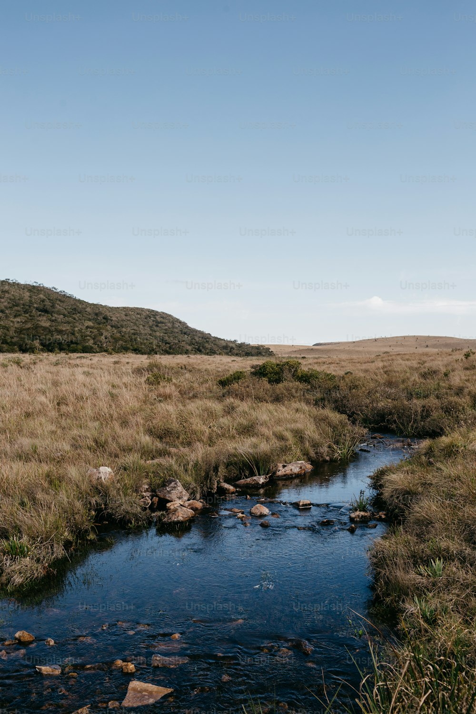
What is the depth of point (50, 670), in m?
4.188
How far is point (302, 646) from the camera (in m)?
4.504
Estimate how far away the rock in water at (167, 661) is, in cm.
431.6
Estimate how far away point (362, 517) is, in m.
7.766
